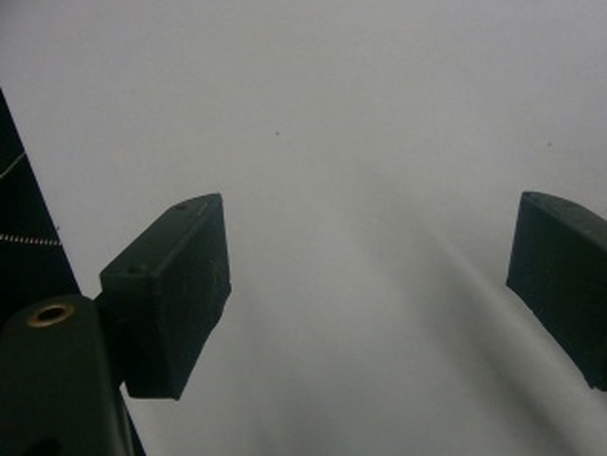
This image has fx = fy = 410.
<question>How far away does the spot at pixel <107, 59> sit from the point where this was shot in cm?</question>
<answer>25.2 centimetres</answer>
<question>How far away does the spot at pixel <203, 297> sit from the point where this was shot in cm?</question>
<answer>9.1 centimetres</answer>
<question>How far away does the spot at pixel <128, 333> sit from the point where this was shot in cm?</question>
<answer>7.4 centimetres</answer>
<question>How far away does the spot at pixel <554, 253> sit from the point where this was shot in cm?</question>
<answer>8.5 centimetres</answer>
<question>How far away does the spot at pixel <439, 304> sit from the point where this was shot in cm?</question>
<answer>13.7 centimetres</answer>
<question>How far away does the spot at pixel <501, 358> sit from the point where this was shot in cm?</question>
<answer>12.5 centimetres</answer>
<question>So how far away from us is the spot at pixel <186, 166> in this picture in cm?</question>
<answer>20.0 centimetres</answer>
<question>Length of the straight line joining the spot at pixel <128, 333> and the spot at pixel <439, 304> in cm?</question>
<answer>10.0 centimetres</answer>
